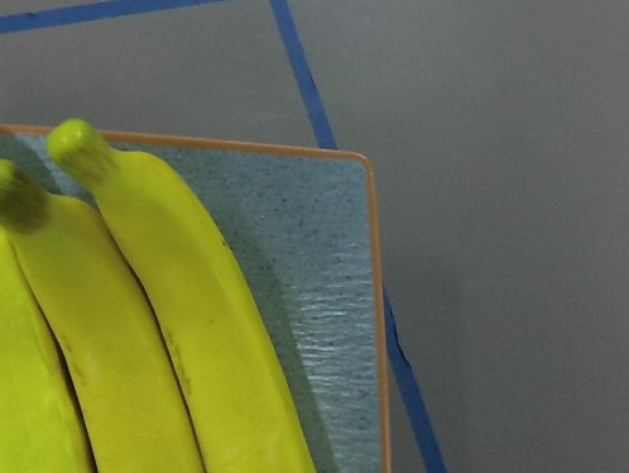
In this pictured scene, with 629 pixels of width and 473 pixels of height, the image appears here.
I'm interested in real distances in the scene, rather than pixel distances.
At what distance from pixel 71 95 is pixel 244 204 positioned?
122mm

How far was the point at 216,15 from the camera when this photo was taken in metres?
0.327

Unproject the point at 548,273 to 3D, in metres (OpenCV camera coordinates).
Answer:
(0.132, 0.021, 0.338)

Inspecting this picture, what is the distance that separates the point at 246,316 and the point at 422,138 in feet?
0.571

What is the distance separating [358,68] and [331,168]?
11.3cm

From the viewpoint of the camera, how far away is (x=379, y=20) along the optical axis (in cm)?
35.2

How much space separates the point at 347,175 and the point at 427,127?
110 millimetres

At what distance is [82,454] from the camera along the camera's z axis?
0.193m

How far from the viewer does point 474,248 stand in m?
0.331

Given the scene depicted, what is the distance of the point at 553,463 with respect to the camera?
312 mm

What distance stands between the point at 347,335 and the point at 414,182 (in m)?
0.121

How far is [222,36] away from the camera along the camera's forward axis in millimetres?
325

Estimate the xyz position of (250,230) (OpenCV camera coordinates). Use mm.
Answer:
(-27, -2, 249)

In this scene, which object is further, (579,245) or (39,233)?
(579,245)

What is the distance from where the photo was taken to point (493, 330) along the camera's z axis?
322mm

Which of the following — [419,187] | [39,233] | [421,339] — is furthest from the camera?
[419,187]

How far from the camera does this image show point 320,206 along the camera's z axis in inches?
9.90

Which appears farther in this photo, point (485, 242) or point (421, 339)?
point (485, 242)

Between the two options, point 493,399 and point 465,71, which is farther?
point 465,71

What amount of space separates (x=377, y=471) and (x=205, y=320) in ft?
0.298

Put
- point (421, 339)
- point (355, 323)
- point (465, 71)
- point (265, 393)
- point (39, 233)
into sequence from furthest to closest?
point (465, 71)
point (421, 339)
point (355, 323)
point (265, 393)
point (39, 233)

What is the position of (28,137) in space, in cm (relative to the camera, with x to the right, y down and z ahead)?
(-11.4, -3.9, 22.7)

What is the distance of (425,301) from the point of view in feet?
1.037
